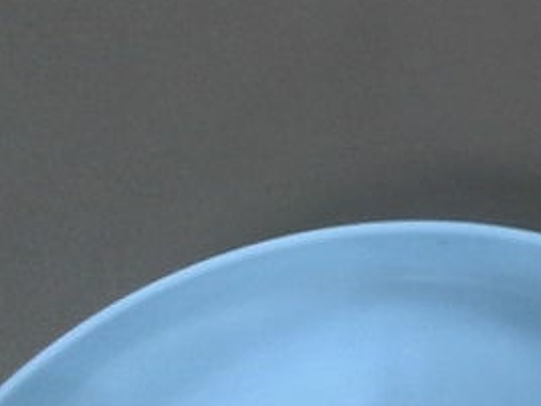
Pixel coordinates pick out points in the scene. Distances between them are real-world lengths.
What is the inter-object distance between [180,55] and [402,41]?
3.9 centimetres

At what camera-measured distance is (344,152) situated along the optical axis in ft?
0.540

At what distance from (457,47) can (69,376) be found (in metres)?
0.084

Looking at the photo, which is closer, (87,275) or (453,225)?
(453,225)

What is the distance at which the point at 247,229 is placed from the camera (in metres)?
0.167

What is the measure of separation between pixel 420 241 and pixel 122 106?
0.058 meters

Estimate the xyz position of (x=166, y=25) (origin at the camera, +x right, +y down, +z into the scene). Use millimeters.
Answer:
(-18, -31, 166)

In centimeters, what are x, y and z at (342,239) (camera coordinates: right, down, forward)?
(1.1, 0.6, 14.3)

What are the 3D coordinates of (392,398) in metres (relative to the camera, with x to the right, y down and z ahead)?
(0.021, 0.034, 0.164)

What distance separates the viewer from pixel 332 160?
0.165 m

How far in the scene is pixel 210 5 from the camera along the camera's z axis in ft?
0.542

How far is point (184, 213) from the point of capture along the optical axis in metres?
0.168

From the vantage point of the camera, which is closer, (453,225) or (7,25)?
(453,225)

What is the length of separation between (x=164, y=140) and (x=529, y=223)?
0.216ft

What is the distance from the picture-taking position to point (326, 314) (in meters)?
0.161

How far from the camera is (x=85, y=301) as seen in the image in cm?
17.0

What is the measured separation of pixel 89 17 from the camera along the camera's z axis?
0.167 metres

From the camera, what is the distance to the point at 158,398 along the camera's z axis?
16.6cm

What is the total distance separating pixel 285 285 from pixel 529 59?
58 millimetres

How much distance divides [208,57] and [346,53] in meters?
0.024
